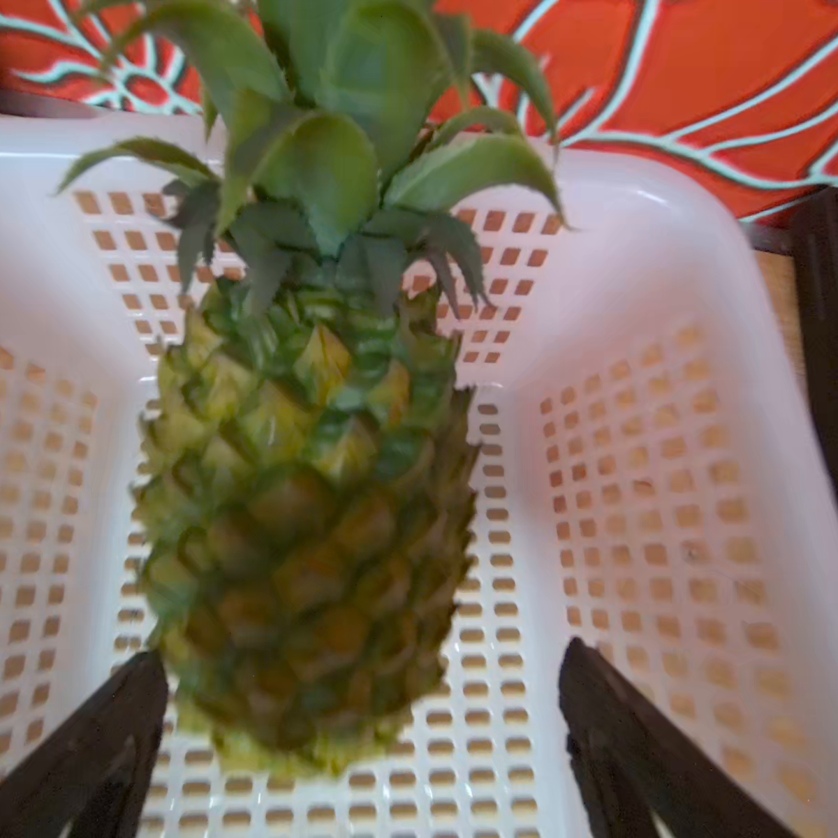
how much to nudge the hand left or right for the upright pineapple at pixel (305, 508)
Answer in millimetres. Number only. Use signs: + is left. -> +13
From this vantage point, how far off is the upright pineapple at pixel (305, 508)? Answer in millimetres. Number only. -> 95
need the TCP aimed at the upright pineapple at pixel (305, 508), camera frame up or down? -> up
